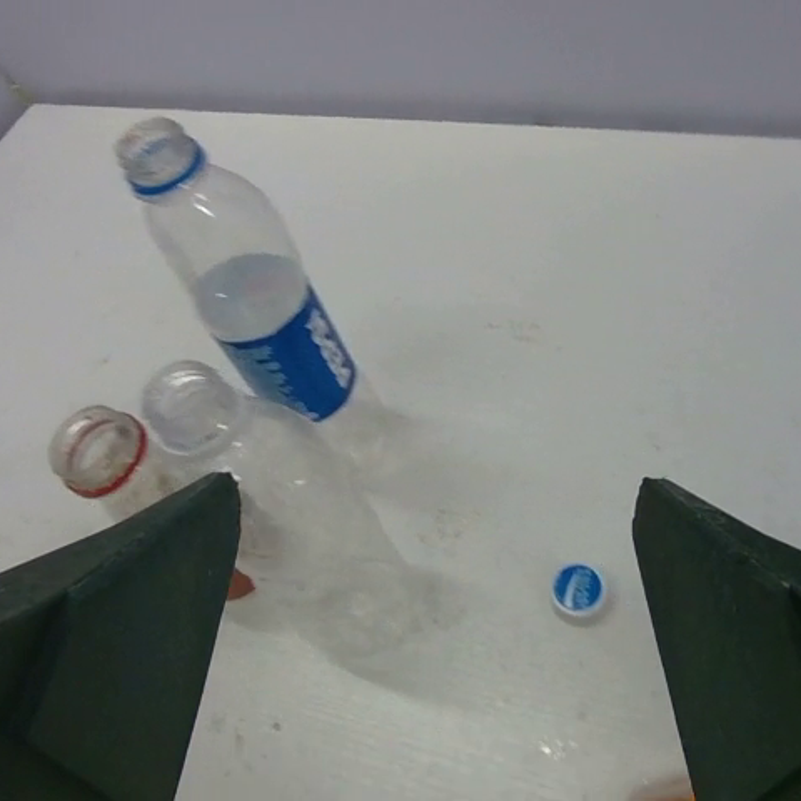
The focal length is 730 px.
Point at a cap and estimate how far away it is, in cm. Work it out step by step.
Pixel: (157, 151)
Edges: (123, 171), (190, 138)
Span in the image = √((190 − 123)² + (171 − 138)²) = 75 px
Actual span ≈ 2.9 cm
Distance from the camera = focal length × actual span ÷ span in the image = 730 × 2.9 ÷ 75 = 28.2 cm
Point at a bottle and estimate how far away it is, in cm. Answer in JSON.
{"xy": [217, 229], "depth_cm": 29.3}
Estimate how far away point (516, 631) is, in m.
0.374
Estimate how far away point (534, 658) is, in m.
0.366
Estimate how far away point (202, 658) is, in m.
0.128
